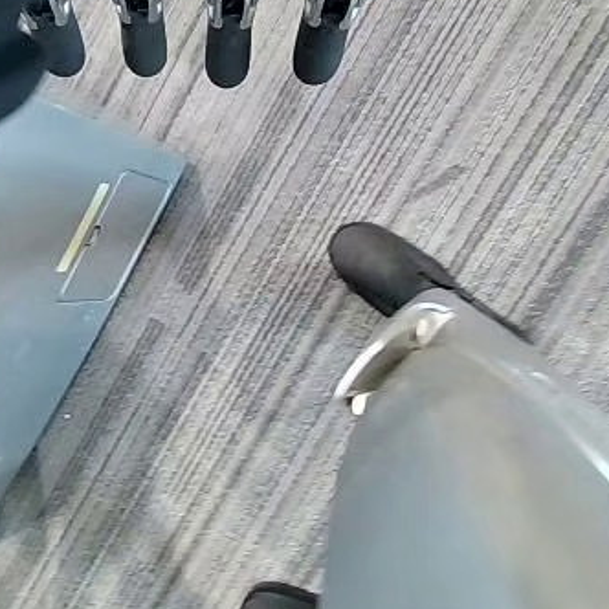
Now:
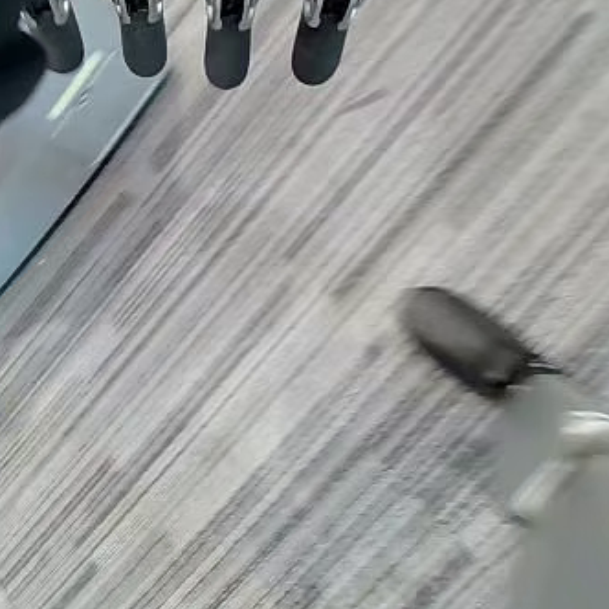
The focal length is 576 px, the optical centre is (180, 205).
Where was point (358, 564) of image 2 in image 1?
out of view
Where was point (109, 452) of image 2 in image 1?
out of view
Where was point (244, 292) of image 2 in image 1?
[332, 438]
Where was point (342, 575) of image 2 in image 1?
out of view
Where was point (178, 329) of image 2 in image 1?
[256, 489]
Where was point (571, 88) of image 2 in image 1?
out of view
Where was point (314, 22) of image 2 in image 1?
on the gripper
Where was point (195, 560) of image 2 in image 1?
out of view
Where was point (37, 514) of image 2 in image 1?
out of view
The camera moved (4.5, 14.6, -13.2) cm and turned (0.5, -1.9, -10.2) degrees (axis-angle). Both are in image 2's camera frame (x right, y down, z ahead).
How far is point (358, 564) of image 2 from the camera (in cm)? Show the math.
Same point in image 1: out of view, so can't triangulate
Depth by eye ≈ 56.6 cm
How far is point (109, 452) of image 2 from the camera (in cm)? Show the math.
Same point in image 1: out of view, so can't triangulate
Depth by eye ≈ 71.0 cm
